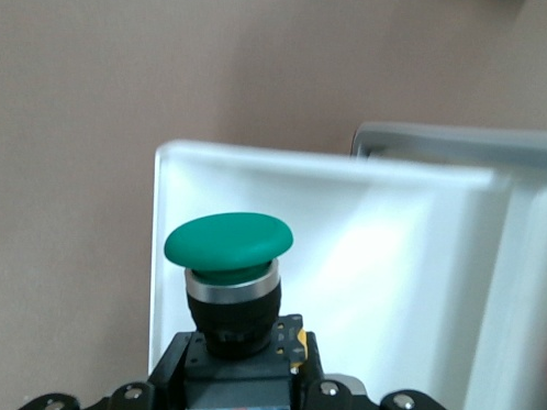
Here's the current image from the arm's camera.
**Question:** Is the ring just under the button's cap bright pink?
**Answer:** No, the ring under the cap is silvery and metallic, not pink.

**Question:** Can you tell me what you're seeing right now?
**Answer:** I see a green mushroom-shaped button with a metallic ring and black base in front of a white tray, with part of a grey rim behind it, a plain brownish background, and black gripper parts at the bottom.

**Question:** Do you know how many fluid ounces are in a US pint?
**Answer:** There are 16 US fluid ounces in a US pint.

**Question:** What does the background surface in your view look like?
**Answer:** It's a plain, brownish-tan surface with some soft shadows on it.

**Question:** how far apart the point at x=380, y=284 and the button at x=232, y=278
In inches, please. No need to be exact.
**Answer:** About 6 inches

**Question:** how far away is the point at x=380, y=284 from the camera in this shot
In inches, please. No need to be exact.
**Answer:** About 10 inches

